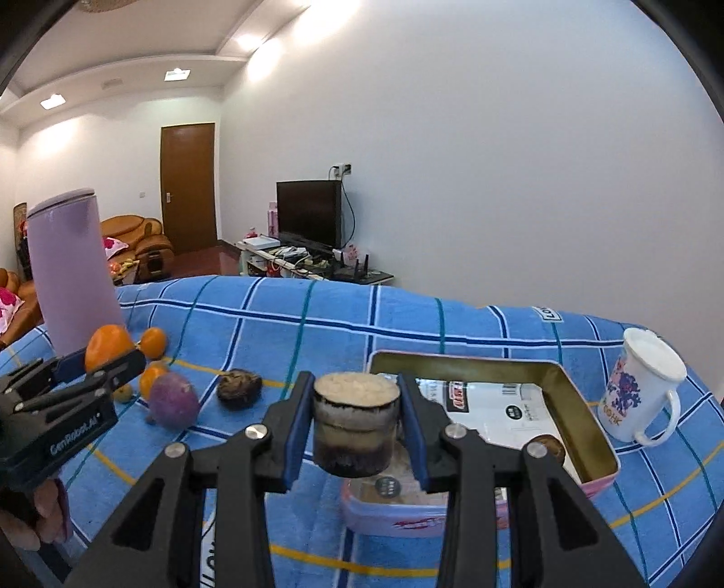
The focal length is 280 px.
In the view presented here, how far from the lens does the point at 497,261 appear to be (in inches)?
44.71

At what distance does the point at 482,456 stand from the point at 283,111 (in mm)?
2797

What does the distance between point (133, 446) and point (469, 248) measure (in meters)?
1.361

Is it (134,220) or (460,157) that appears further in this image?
(134,220)

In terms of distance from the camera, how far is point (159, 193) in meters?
3.174

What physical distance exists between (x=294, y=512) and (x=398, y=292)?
257 mm

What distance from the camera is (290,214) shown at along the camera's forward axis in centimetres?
203.1

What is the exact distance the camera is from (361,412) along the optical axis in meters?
0.095

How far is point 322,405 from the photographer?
0.329 feet

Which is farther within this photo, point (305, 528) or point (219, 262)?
point (219, 262)

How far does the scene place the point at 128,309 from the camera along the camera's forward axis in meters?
0.354

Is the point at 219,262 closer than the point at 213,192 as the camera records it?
Yes

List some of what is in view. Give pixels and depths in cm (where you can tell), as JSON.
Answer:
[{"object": "brown fruit", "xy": [239, 382], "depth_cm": 23.1}, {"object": "white printed mug", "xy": [643, 389]}, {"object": "open pink tin", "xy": [584, 407]}, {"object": "purple fruit", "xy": [174, 400], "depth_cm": 18.2}]

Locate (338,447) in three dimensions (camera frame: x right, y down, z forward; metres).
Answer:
(-0.006, 0.053, 0.098)

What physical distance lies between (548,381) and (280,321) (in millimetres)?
308

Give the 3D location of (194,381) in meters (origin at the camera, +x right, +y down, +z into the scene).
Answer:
(-0.171, 0.077, 0.256)

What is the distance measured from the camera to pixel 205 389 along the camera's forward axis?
9.73 inches

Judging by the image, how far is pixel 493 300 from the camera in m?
1.198
